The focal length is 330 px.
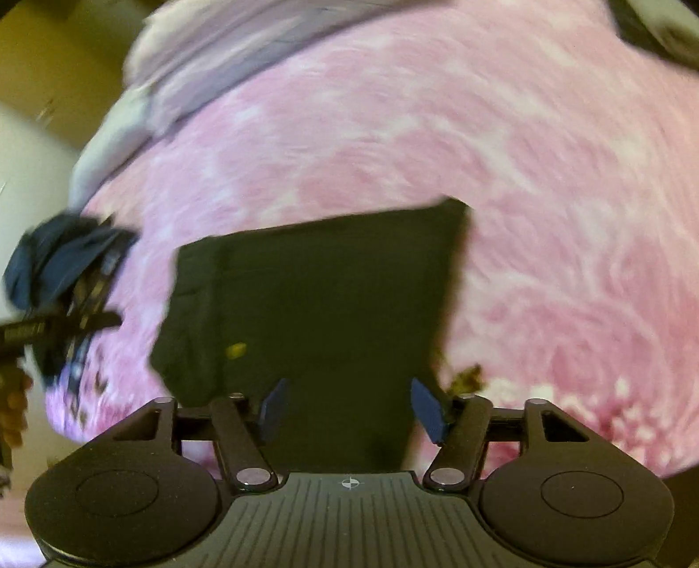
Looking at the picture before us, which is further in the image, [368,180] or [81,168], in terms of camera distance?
[81,168]

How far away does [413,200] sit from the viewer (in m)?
0.322

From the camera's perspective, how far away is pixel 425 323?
10.50 inches

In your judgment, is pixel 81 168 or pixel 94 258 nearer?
pixel 94 258

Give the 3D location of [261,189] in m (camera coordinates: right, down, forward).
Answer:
(-0.125, -0.135, 0.443)

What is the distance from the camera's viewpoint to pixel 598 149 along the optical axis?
240 millimetres

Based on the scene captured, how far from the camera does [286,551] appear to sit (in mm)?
38

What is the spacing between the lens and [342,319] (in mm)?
291

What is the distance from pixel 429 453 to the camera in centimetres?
23.2

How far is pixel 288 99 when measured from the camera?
0.502 meters

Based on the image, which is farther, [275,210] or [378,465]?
[275,210]

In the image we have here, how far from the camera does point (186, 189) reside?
1.835ft

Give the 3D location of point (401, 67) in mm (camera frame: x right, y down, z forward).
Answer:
(76, -320, 405)

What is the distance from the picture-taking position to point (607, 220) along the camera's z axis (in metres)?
0.221

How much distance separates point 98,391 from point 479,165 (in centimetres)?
74.9

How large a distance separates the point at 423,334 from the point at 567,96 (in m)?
0.323

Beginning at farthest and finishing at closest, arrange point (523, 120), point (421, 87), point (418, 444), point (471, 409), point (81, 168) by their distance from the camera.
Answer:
point (81, 168) > point (421, 87) > point (523, 120) > point (418, 444) > point (471, 409)

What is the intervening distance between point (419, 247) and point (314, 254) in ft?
0.338

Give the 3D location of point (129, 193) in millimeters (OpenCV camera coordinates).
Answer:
(-605, -258, 736)

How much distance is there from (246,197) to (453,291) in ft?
1.081

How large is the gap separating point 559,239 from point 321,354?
0.235 m

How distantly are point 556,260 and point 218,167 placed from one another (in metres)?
0.531

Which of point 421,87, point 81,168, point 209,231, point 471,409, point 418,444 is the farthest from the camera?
point 81,168
